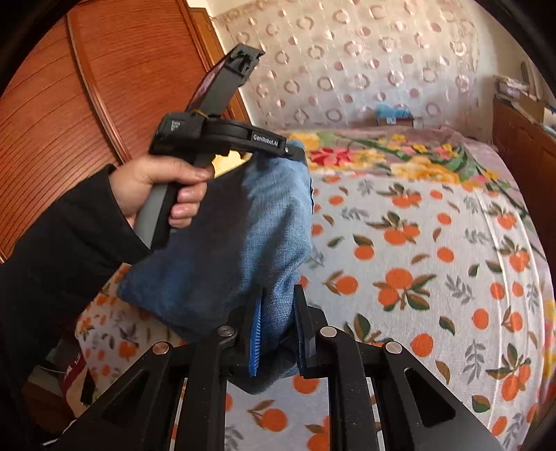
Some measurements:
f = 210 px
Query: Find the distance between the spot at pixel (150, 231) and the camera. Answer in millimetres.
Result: Around 161 mm.
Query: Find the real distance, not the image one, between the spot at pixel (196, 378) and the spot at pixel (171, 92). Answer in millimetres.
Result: Estimated: 1179 mm.
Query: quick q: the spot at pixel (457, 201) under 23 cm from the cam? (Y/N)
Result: Y
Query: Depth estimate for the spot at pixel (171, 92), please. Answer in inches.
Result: I'd say 32.0 in.
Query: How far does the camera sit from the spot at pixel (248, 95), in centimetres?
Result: About 199.6 cm from the camera.
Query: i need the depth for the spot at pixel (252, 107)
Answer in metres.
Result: I'd say 2.097 m.
